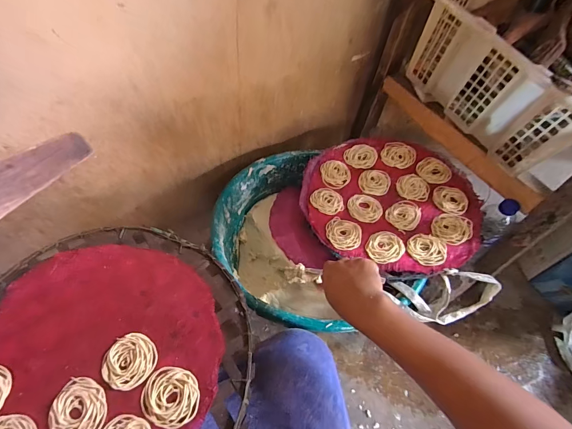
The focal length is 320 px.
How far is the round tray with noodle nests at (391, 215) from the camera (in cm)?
68.6
